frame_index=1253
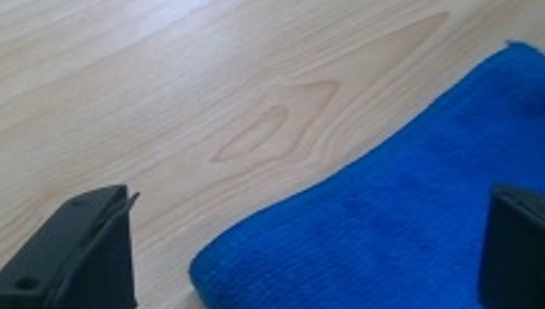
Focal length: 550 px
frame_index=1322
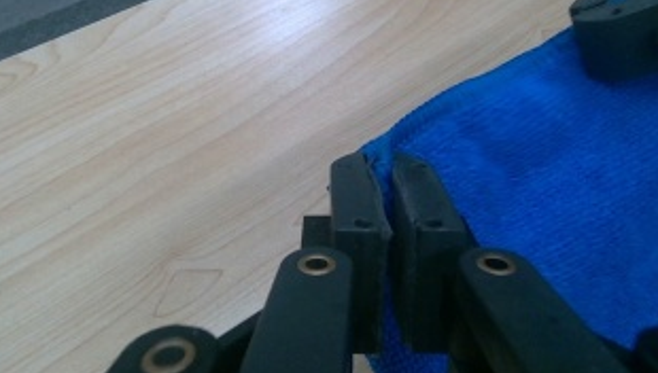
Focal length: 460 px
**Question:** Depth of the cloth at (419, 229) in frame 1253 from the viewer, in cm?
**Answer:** 17cm

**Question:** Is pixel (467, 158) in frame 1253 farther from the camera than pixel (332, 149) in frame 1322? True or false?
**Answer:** false

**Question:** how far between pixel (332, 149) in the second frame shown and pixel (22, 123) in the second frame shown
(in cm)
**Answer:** 16cm

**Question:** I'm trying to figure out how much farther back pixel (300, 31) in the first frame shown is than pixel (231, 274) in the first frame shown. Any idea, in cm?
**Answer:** 9cm

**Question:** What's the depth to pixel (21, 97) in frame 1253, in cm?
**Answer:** 20cm

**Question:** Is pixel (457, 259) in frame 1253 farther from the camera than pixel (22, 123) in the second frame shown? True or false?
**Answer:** false

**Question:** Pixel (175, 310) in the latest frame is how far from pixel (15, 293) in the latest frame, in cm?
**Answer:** 7cm

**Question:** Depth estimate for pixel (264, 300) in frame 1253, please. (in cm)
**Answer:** 14cm

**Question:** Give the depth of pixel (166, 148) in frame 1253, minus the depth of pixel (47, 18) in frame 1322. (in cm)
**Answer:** -97cm

